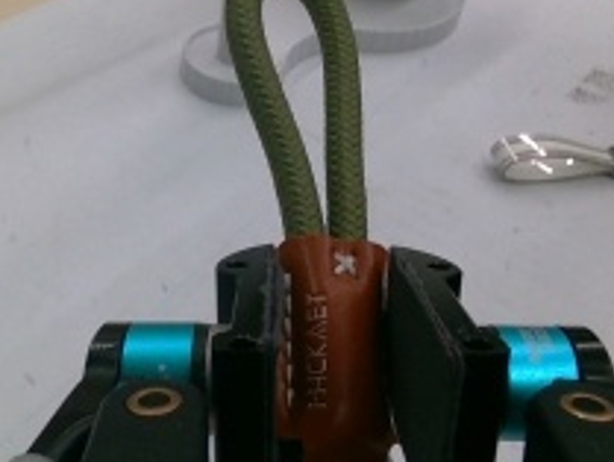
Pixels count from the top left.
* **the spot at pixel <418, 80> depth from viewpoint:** 40.3cm
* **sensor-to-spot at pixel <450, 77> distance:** 41.0cm
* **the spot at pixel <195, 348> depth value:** 8.4cm
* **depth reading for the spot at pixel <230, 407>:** 7.6cm
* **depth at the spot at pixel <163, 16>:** 40.2cm
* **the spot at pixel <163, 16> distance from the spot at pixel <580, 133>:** 26.4cm
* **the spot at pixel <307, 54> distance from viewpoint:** 39.5cm
